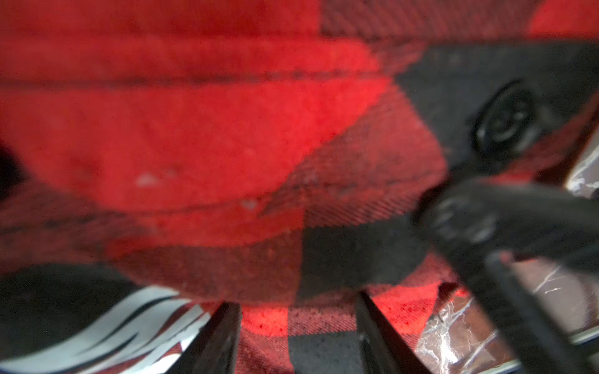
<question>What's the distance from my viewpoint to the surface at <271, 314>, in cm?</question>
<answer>about 9.7 cm</answer>
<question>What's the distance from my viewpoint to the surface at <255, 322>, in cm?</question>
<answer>about 9.9 cm</answer>
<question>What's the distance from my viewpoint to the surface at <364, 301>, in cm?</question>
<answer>about 8.5 cm</answer>
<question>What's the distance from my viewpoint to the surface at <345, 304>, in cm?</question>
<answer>about 9.9 cm</answer>
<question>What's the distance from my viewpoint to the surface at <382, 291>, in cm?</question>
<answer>about 9.7 cm</answer>
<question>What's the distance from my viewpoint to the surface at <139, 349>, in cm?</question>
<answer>about 8.2 cm</answer>
